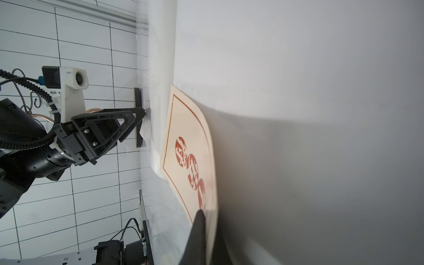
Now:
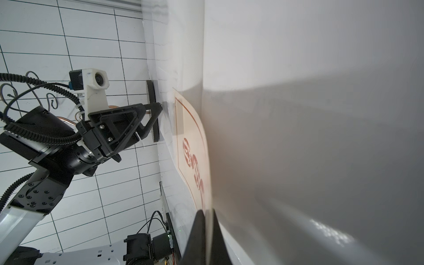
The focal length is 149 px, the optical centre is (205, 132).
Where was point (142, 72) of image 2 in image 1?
[131, 80]
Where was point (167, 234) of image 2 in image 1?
[142, 242]
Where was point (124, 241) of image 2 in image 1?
[95, 248]
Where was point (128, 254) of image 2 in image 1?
[97, 263]
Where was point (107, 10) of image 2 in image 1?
[103, 22]
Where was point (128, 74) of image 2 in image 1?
[117, 81]
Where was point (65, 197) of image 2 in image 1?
[32, 201]
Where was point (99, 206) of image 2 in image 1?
[71, 212]
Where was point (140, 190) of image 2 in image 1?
[118, 197]
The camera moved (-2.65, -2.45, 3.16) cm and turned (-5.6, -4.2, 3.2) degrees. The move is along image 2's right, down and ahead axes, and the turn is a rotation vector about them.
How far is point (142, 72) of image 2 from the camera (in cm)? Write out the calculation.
In image 1: (131, 80)
Lens distortion: small
Without the rotation = (131, 80) rotated by (5.6, 4.2, -3.2) degrees = (139, 69)
Disparity in x = 139 - 142 = -3 px, too small to triangulate
Depth ≈ 64.4 cm
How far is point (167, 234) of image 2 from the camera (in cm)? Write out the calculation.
In image 1: (142, 242)
Lens distortion: small, but non-square pixels can throw off triangulation
Depth ≈ 48.7 cm
